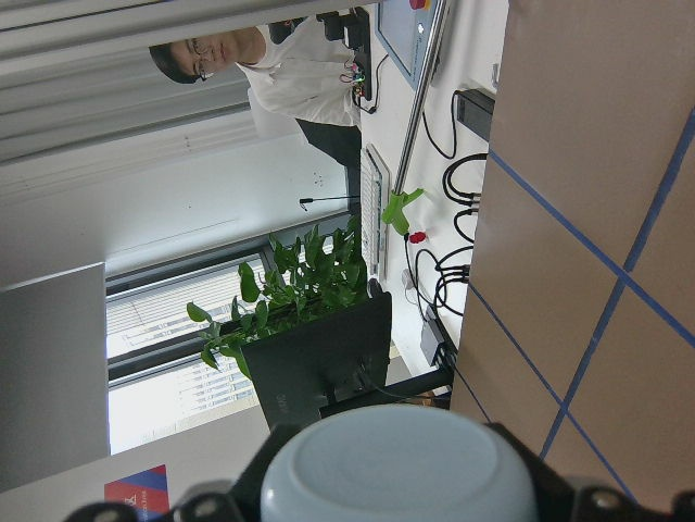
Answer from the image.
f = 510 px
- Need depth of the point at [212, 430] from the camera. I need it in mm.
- About 2583 millimeters from the camera.
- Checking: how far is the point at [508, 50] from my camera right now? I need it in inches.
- It's roughly 21.1 inches from the lens.
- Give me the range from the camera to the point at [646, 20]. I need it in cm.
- The depth is 37.3 centimeters.
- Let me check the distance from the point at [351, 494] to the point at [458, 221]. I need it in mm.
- 788 millimeters or so.
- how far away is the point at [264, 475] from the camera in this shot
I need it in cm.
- It's roughly 12.0 centimeters from the lens.
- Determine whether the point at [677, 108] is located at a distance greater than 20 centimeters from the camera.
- yes
